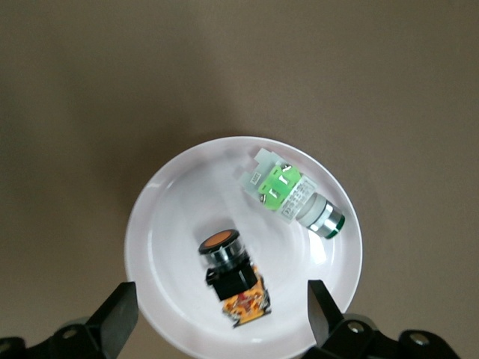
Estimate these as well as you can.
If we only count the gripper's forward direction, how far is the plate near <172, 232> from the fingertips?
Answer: 7.7 centimeters
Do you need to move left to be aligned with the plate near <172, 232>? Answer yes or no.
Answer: yes
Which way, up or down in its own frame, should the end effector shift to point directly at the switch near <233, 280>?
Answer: down
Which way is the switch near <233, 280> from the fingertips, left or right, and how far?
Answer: right 0.5 centimeters
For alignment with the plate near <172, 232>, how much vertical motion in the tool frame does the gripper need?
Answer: up 0.8 centimeters
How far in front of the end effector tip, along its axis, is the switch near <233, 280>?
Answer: 4.8 centimeters
